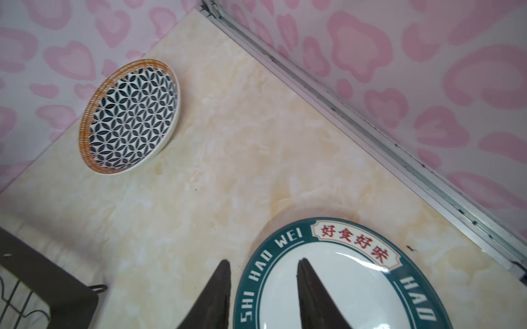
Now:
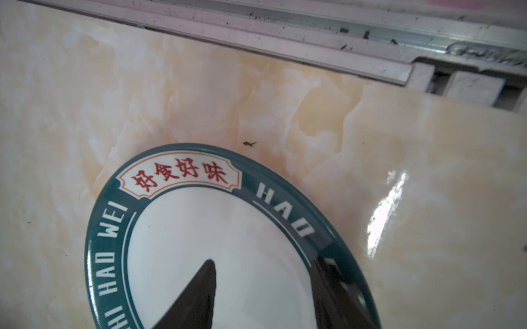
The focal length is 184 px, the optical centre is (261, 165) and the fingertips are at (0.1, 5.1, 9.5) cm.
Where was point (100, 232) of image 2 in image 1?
[277, 239]
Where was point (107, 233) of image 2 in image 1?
[279, 242]
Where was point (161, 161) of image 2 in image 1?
[351, 229]
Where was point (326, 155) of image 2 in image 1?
[459, 284]
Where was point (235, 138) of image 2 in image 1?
[402, 240]
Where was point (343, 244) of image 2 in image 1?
out of view
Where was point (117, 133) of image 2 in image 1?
[316, 186]
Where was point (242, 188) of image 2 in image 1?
[391, 271]
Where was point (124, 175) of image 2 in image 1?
[322, 222]
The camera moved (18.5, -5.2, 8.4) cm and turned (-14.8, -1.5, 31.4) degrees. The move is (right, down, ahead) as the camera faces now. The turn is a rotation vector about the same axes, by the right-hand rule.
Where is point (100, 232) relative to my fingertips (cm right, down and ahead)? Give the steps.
In image 1: (277, 239)
Lens distortion: small
Without the rotation = (277, 239) rotated by (14.8, 1.5, -31.4) degrees = (303, 171)
Parallax in x = 303 - 100 = 203 px
Pixels from centre = 303 - 261 = 42 px
Depth = (focal length * move right - pixels from centre * move ahead) / parallax = (184 * 18.5 - 42 * 8.4) / 203 = (3404 - 352.8) / 203 = 3051.2 / 203 = 15.0 cm
Right of the camera: about -13.1 cm
Down from the camera: about 5.1 cm
From the fingertips = (right, down, depth) - fingertips = (-13.1, 5.1, 15.0) - (0.1, 5.1, 9.5) = (-13.2, 0.0, 5.5) cm
Would the fingertips close on that exact spot? no
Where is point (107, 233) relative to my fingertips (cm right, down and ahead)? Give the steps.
In image 1: (279, 242)
Lens distortion: small
Without the rotation = (279, 242) rotated by (14.8, 1.5, -31.4) degrees = (306, 173)
Parallax in x = 306 - 107 = 199 px
Pixels from centre = 306 - 261 = 45 px
Depth = (focal length * move right - pixels from centre * move ahead) / parallax = (184 * 18.5 - 45 * 8.4) / 199 = (3404 - 378) / 199 = 3026 / 199 = 15.2 cm
Right of the camera: about -12.7 cm
Down from the camera: about 5.2 cm
From the fingertips = (right, down, depth) - fingertips = (-12.7, 5.2, 15.2) - (0.1, 5.1, 9.5) = (-12.8, 0.1, 5.7) cm
Would the fingertips close on that exact spot? no
